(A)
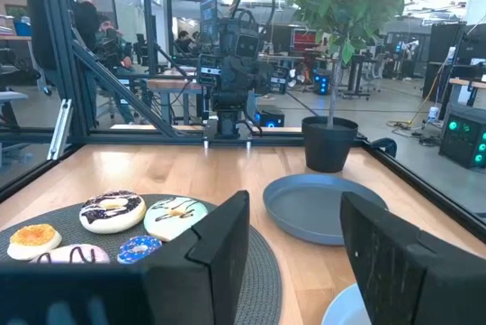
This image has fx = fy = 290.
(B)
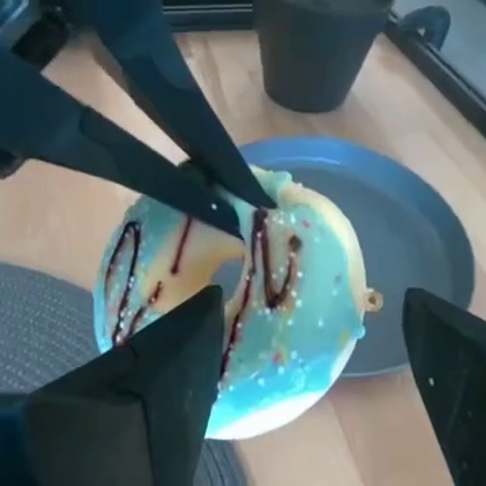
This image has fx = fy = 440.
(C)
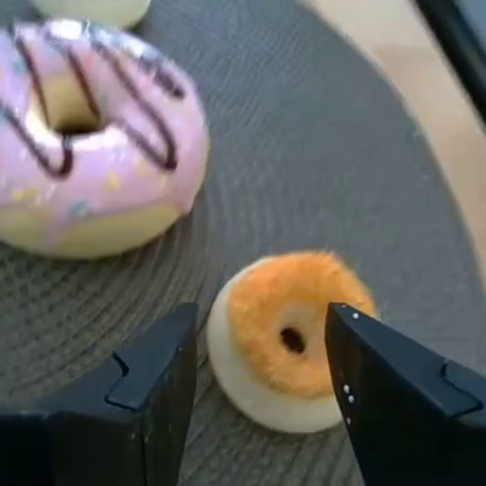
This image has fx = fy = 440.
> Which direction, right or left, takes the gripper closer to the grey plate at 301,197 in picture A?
right
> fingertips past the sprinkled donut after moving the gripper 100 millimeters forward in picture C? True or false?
true
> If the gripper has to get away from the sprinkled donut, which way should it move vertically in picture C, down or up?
down
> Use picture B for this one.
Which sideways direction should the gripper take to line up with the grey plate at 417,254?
right
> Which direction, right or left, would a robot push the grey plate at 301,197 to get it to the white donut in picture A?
left
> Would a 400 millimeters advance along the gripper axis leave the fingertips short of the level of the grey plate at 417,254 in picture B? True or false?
false
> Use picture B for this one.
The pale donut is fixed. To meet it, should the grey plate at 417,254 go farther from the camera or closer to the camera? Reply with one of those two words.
closer
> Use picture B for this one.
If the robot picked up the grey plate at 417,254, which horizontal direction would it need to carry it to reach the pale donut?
left
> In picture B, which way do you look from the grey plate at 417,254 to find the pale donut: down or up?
down
